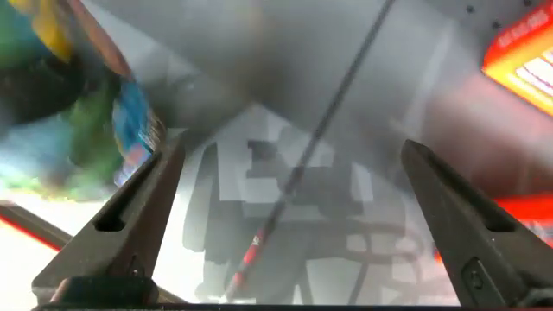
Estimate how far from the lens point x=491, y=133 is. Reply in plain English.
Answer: Roughly 243 millimeters from the viewpoint.
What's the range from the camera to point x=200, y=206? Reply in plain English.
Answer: Estimated at 177 millimeters.
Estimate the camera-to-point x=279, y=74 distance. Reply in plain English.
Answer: I'd say 216 millimeters.
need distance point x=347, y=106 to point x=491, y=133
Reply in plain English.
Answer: The distance is about 132 millimeters.
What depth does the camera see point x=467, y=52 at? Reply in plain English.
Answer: 250 millimeters.
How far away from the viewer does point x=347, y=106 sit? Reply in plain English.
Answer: Maybe 223 millimeters.
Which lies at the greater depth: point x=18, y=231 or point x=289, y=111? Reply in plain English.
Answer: Point x=289, y=111 is further.
